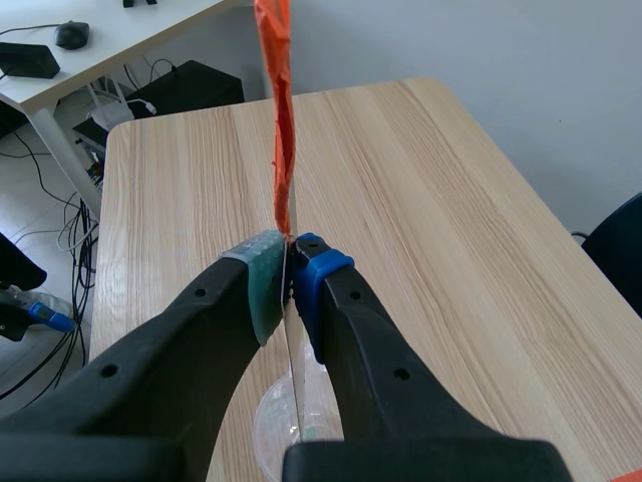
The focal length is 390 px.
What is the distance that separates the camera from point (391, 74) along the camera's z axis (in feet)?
3.428

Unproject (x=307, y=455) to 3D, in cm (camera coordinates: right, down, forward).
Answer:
(-0.2, 2.4, 4.4)

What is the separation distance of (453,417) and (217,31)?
4.879ft

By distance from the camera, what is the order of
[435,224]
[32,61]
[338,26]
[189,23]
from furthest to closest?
[338,26], [189,23], [32,61], [435,224]

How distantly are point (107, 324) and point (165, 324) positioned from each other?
0.428 meters

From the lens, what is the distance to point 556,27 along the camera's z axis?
728 millimetres

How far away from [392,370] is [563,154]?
0.962 meters

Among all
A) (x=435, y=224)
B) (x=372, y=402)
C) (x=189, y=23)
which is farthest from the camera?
(x=189, y=23)

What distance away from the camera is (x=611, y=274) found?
1.969 ft

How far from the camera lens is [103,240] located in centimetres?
50.8

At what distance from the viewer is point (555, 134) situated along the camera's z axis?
842 mm

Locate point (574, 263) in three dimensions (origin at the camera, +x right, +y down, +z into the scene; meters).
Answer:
(0.309, 0.031, 0.486)

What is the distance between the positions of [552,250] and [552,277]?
4.3cm

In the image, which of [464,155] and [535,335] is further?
[464,155]

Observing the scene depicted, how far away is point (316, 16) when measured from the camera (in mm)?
1117

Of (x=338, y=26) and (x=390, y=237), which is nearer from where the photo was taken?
(x=390, y=237)

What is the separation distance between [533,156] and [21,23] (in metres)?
1.206

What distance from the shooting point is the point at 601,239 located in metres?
0.593

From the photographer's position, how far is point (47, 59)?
718 millimetres

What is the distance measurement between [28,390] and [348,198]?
1.095m

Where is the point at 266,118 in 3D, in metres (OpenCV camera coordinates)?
(-0.103, -0.203, 0.663)

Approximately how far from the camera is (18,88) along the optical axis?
71.5 cm

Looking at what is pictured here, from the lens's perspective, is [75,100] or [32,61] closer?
[32,61]
